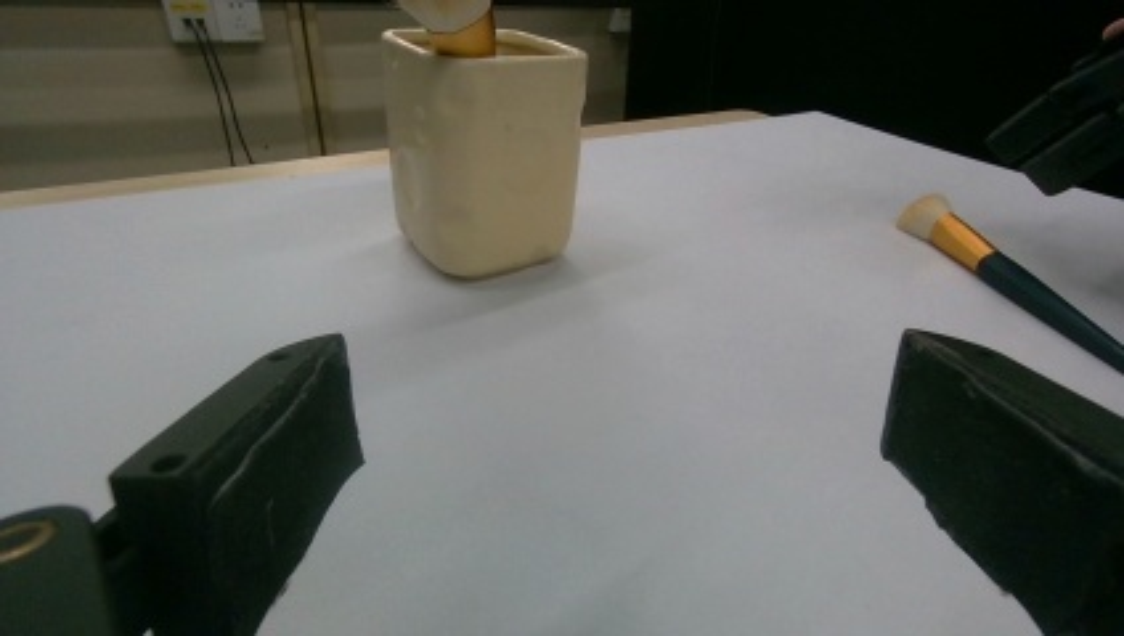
**Question:** From the camera's angle, does the brush at (926,218) head right if it's pushed at the cup at (481,112)?
**Answer:** No.

**Question:** With a depth crop keeping only points closer than some threshold, which of the cup at (481,112) or the brush at (926,218) could be kept while the other is removed?
**Answer:** The cup.

**Question:** Looking at the front of a transparency of this image, is the brush at (926,218) on the right or left of the cup at (481,112)?
**Answer:** Right.

